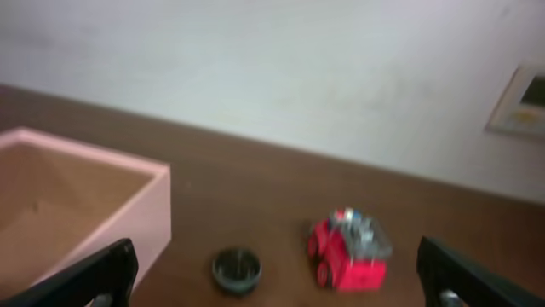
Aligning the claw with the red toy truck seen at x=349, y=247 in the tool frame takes 7.9 centimeters right and 13.1 centimeters down.
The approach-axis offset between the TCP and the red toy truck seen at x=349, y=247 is 14.1 centimeters.
